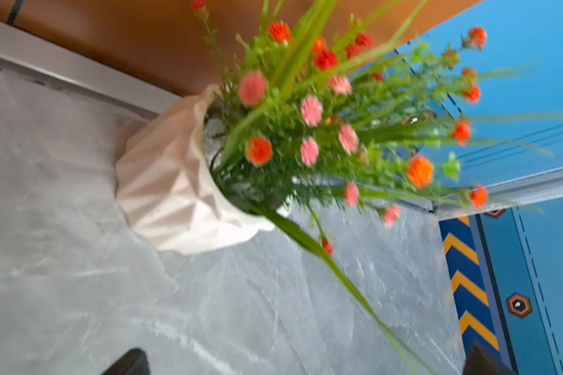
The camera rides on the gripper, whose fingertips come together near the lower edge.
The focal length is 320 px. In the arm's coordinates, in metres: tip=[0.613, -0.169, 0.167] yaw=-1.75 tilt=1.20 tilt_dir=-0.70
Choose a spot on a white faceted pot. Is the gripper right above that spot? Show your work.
White faceted pot: at (175, 206)
Spot straight below the gripper: (98, 361)
Error right in the image ~ -0.002 m
Error up in the image ~ 0.070 m
Image right, in the arm's axes = (cos(yaw), sin(yaw)) = (cos(-1.75), sin(-1.75)) = (-0.178, -0.984)
Image up, in the arm's axes = (-sin(yaw), cos(yaw)) = (0.984, -0.178)
Move = error right * image right + error up * image up = -0.002 * (-0.178, -0.984) + 0.070 * (0.984, -0.178) = (0.069, -0.010) m
Goal = tip + move = (0.613, -0.169) + (0.069, -0.010) = (0.682, -0.179) m
Distance to move = sqrt(0.069**2 + (-0.010)**2) = 0.070 m
Lined up (within 0.02 m)? 0.070 >= 0.02, so no
